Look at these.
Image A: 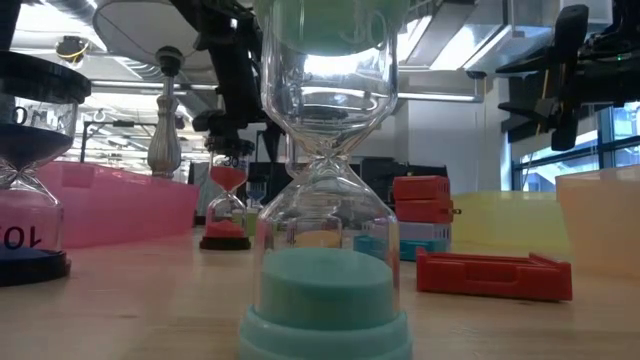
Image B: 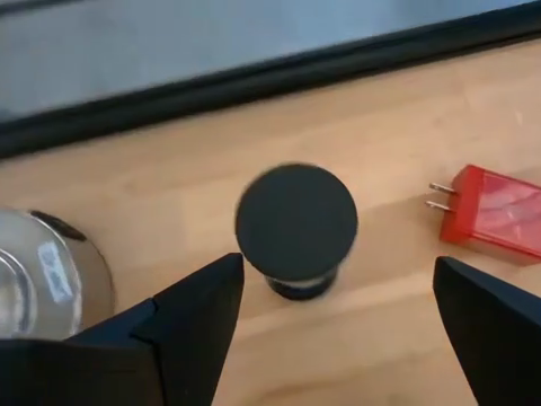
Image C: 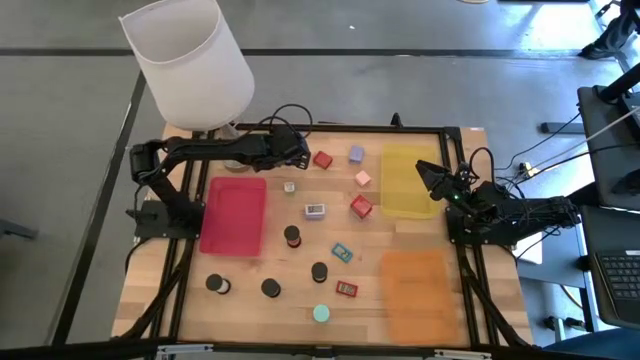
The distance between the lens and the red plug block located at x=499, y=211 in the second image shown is 197 mm.
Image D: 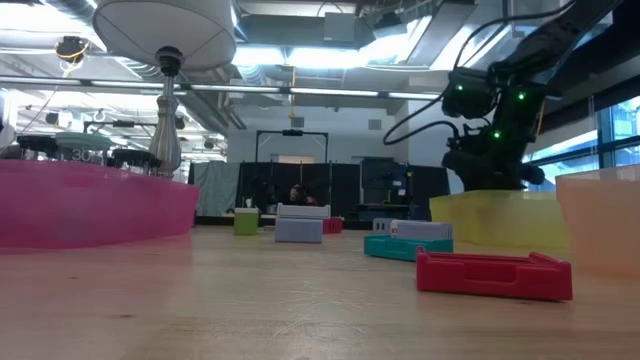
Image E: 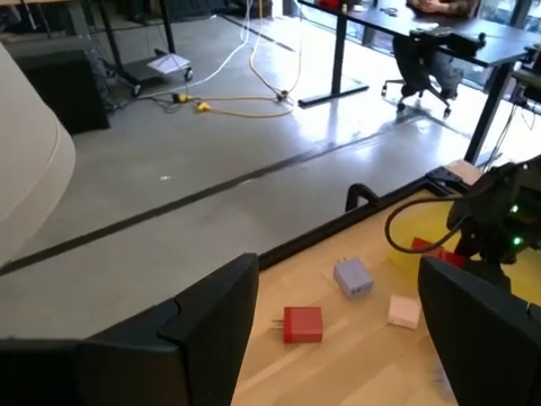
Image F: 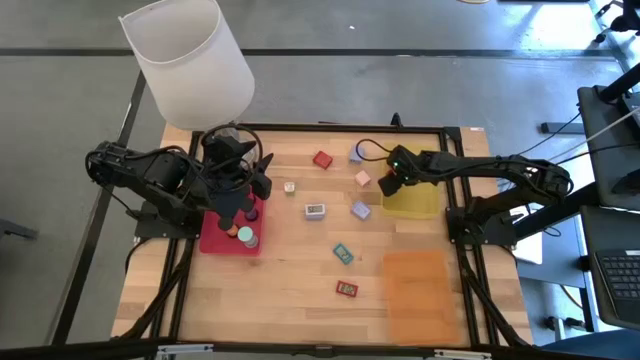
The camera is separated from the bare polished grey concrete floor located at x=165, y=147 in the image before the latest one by 2539 mm.
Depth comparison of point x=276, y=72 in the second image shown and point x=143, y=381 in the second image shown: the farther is point x=276, y=72 in the second image shown.
